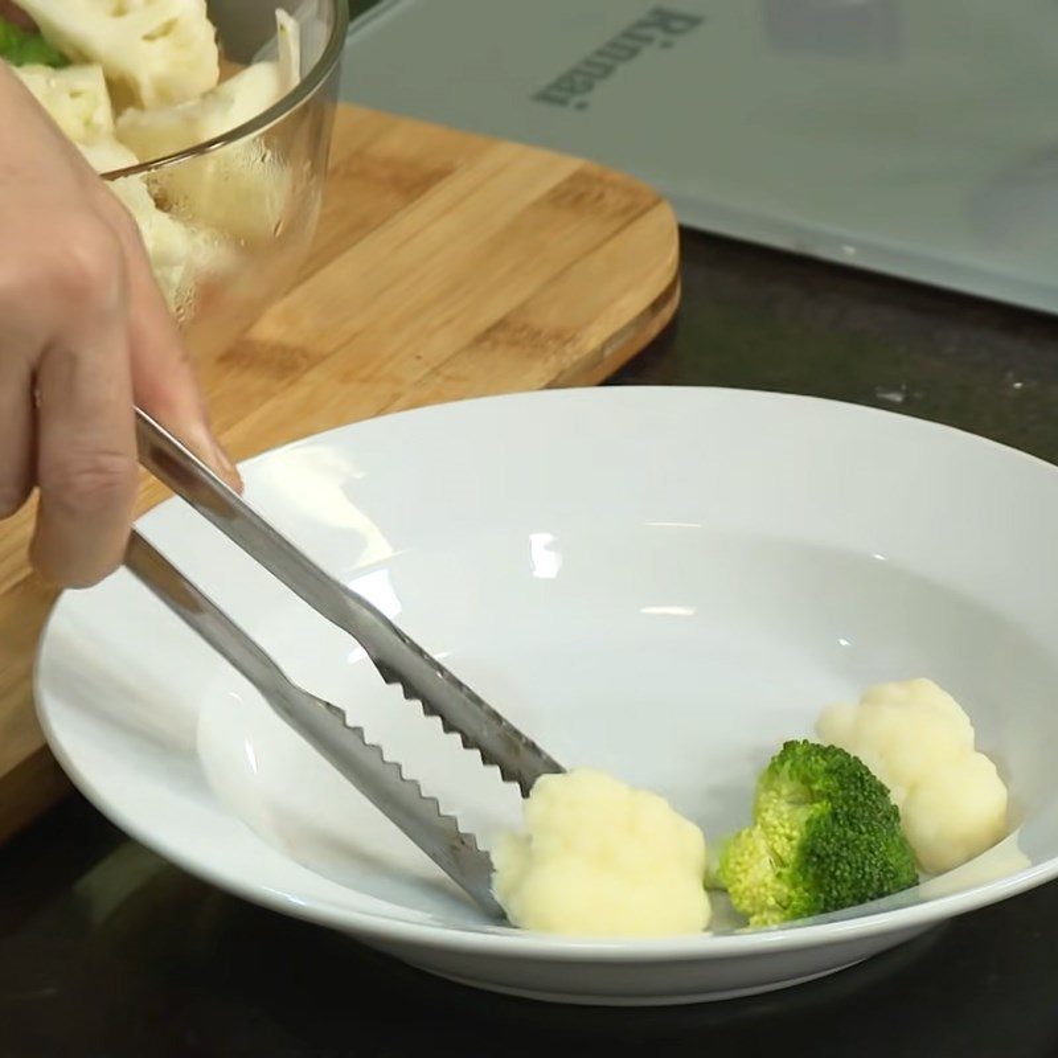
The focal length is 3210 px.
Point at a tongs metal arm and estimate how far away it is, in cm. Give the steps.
Pixel: (347, 612)
Edge pixels: (136, 430), (537, 775)
Span in pixels = sqrt((537 - 136)**2 + (775 - 430)**2) = 529 px
Real span ~ 12.5 cm
Depth = focal length * real span / span in pixels = 3210 * 12.5 / 529 = 75.9 cm
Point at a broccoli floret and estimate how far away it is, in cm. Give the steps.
Pixel: (816, 840)
Edge pixels: (732, 901), (885, 787)
Span in pixels = sqrt((885 - 732)**2 + (901 - 787)**2) = 191 px
Real span ~ 4.4 cm
Depth = focal length * real span / span in pixels = 3210 * 4.4 / 191 = 73.9 cm
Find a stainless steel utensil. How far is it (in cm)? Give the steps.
Pixel: (374, 644)
Edge pixels: (136, 414), (497, 914)
Span in pixels = sqrt((497 - 136)**2 + (914 - 414)**2) = 617 px
Real span ~ 14.6 cm
Depth = focal length * real span / span in pixels = 3210 * 14.6 / 617 = 76.0 cm
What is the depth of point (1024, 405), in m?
0.996
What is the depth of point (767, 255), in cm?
110.2
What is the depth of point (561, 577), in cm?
86.6
